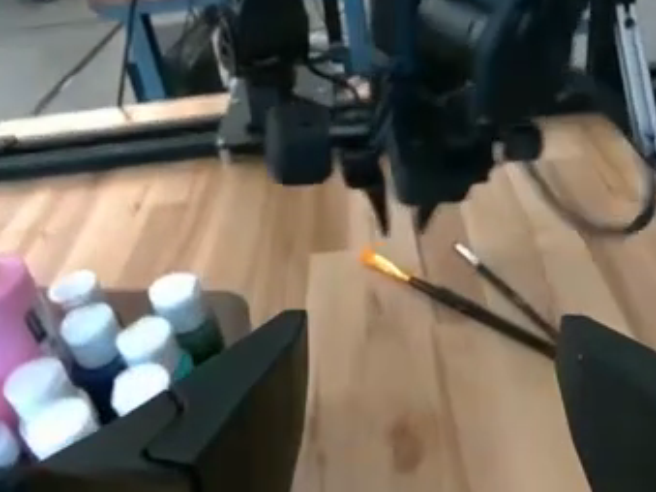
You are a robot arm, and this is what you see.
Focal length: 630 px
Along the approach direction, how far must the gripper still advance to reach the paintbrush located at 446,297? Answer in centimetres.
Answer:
32.3 cm.
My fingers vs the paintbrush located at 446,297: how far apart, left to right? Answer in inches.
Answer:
1.5 in to the right.
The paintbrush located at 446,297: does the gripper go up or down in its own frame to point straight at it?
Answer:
Down.
